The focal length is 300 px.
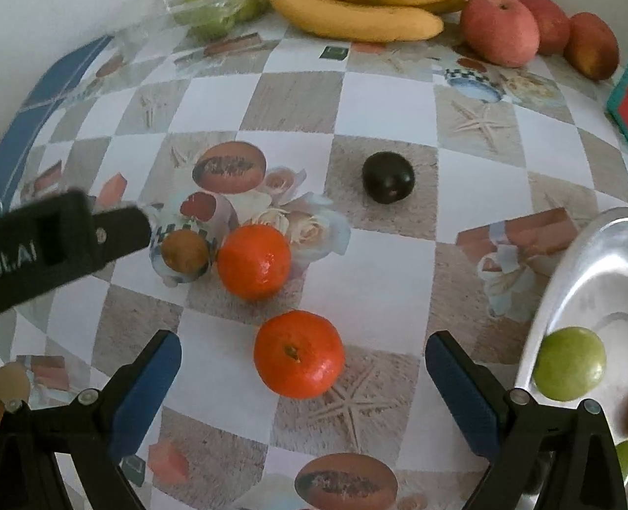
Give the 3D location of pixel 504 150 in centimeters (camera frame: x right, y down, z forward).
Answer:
(12.8, -6.8, 16.4)

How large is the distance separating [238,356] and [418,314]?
9.6 centimetres

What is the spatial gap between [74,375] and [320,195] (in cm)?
21.6

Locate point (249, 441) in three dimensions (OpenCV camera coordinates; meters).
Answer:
(-0.033, 0.099, 0.135)

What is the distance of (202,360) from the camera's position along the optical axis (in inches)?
5.96

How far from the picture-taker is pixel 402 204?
16.3 cm

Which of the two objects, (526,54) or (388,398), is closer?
(388,398)

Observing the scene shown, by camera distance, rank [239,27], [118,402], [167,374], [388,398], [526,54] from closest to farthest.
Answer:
[118,402] → [167,374] → [388,398] → [526,54] → [239,27]

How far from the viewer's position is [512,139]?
166mm

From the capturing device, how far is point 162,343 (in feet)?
0.301

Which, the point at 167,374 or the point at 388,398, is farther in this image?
the point at 388,398

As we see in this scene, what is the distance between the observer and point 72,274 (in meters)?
0.068

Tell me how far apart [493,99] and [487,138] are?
0.045 metres

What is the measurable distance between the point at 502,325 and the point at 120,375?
172 millimetres

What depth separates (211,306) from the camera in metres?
0.160

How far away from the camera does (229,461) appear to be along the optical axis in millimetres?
132

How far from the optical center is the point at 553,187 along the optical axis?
0.153 meters

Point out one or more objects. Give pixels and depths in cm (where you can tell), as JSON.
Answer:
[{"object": "green apple", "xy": [571, 370]}, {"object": "clear bag", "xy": [214, 9]}, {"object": "dark plum", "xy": [387, 178], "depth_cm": 14.7}, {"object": "brown kiwi", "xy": [185, 255], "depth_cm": 14.9}]
